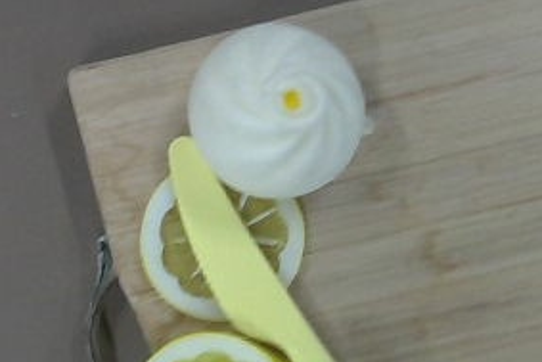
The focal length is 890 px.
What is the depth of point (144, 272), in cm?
32.1
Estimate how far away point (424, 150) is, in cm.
32.3
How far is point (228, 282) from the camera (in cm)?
31.2
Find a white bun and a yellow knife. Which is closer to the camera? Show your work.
White bun: pixel (278, 110), depth ≈ 28.3 cm
Yellow knife: pixel (274, 316), depth ≈ 31.2 cm
Comparison: 28.3 < 31.2
Closer: white bun
